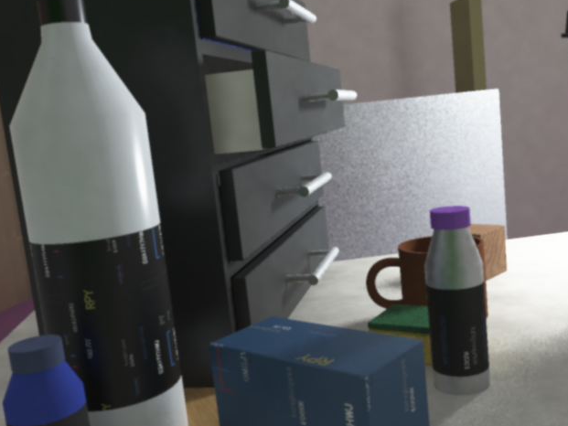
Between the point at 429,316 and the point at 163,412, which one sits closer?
the point at 163,412

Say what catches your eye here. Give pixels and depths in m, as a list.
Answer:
- bottle [98,234]: 0.436 m
- box [319,387]: 0.399 m

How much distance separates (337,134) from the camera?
129.0 cm

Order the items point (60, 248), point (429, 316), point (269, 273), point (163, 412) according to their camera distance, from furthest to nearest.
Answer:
point (269, 273), point (429, 316), point (163, 412), point (60, 248)

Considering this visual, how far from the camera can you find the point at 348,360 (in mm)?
401

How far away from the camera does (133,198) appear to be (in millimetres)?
449

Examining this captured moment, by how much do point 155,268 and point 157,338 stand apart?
4.8 cm

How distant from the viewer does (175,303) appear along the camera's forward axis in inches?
22.30

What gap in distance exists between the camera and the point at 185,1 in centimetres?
52.1

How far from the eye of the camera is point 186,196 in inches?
21.58

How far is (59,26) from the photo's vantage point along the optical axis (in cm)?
44.4

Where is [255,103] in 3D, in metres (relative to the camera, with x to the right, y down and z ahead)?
(-0.023, -0.088, 0.542)

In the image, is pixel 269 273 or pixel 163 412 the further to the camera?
pixel 269 273

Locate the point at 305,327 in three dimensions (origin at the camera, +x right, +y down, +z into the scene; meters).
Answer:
(0.016, 0.081, 0.472)

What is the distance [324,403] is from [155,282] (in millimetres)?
146

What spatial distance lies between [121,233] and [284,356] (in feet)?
0.44

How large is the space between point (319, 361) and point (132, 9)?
1.028ft

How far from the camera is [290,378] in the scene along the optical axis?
415 millimetres
